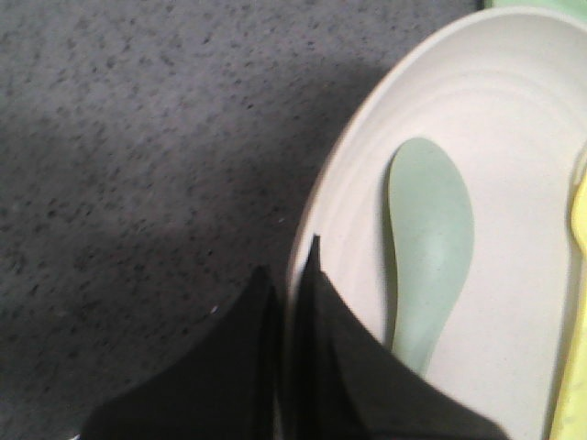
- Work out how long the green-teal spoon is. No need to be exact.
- About 8 cm
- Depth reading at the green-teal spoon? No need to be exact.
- About 18 cm
